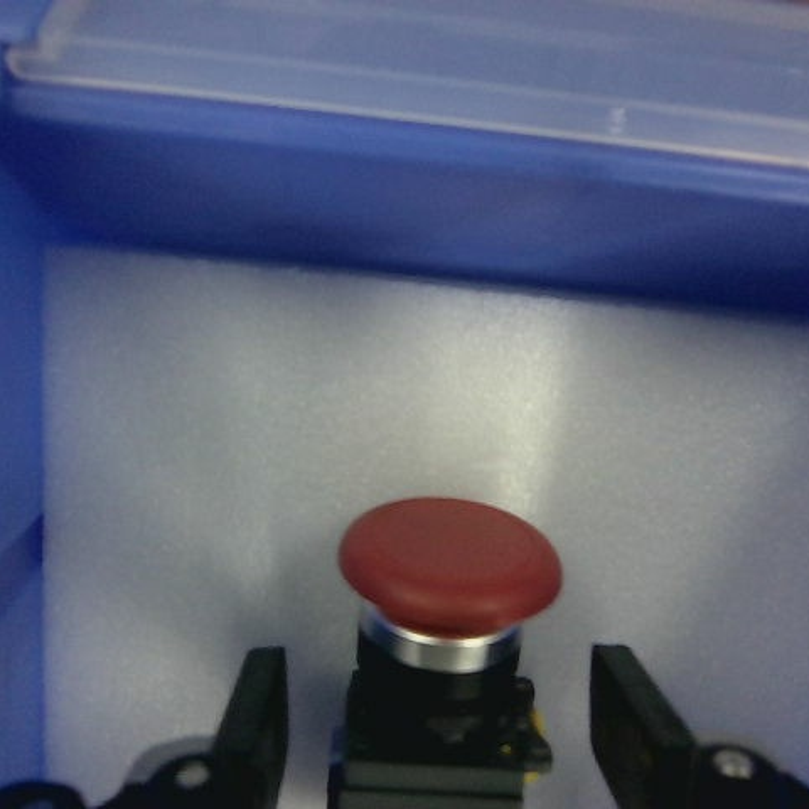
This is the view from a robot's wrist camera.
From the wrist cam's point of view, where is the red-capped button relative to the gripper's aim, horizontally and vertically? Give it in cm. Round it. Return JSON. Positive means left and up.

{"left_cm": 0, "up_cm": 3}

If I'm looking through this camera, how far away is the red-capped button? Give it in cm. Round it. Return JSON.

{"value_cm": 13}

